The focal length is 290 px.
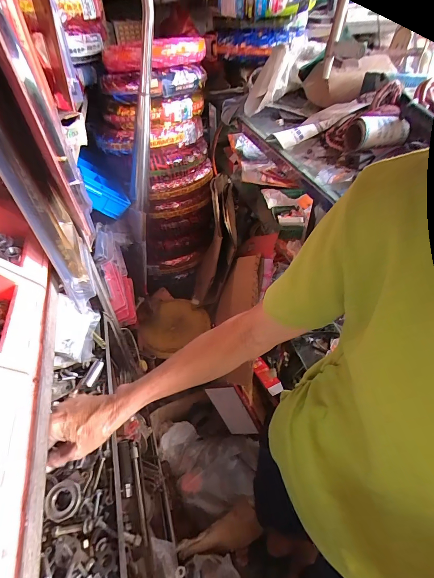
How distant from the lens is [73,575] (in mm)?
360

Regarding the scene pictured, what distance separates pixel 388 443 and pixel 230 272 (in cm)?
89.9

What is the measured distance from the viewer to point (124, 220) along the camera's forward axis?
1.121 metres

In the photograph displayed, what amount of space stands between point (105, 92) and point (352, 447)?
1270mm

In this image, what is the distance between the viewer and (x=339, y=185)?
656 millimetres

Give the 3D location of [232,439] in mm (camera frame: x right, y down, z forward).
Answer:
(57, 561, 1087)

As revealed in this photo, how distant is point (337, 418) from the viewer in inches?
14.75

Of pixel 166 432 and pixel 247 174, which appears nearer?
pixel 166 432

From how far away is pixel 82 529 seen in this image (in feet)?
1.262

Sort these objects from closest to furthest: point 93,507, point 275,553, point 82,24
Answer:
point 93,507 → point 275,553 → point 82,24

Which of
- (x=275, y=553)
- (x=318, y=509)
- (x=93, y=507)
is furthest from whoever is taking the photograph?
(x=275, y=553)

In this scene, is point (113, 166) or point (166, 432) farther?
point (113, 166)

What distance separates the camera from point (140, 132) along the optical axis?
3.648 feet

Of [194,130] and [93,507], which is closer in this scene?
[93,507]

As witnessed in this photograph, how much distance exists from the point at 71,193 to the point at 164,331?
33.15 inches

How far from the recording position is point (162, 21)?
1498 millimetres

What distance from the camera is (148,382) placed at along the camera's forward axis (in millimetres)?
386

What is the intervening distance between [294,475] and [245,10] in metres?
1.430

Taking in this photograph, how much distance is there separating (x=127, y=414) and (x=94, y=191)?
2.874ft

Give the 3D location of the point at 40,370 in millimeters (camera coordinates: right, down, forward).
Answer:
(-165, 76, 273)

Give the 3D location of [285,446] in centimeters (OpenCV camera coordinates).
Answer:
(9.4, 21.7, 40.2)

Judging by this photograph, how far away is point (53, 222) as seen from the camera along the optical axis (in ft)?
1.133

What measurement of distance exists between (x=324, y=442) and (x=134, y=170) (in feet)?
3.744
